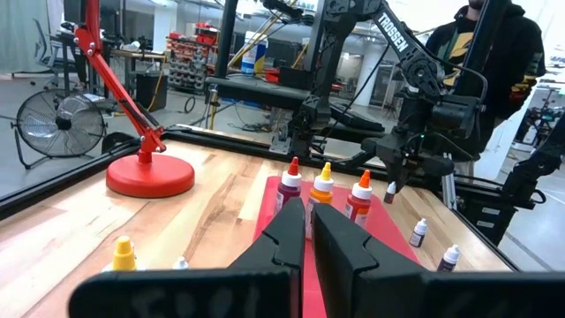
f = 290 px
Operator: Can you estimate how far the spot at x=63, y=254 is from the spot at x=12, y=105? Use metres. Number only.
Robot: 3.797
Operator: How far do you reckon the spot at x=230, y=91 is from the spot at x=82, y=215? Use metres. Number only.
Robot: 0.731
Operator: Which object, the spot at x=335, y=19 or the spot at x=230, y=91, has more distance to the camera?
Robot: spot at x=230, y=91
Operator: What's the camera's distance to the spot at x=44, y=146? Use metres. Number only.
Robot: 2.046
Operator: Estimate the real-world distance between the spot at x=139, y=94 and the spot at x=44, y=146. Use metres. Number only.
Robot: 1.475
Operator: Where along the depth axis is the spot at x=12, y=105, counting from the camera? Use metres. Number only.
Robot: 2.982
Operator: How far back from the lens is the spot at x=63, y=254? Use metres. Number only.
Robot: 0.321
